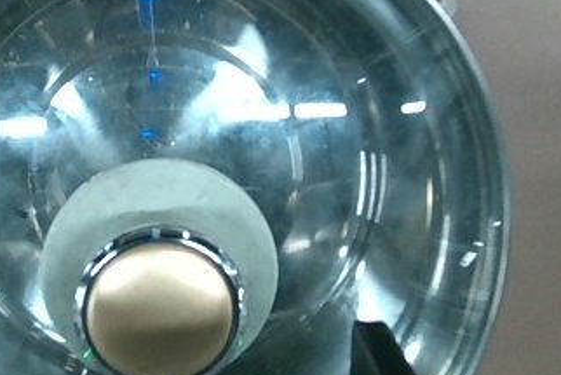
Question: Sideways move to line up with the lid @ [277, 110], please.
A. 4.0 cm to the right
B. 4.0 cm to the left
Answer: A

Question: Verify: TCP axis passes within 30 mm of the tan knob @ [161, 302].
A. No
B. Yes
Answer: B

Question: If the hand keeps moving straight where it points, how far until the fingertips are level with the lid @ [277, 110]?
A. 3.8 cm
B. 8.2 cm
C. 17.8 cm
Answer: B

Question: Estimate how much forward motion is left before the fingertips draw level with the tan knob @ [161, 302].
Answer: 0.7 cm.

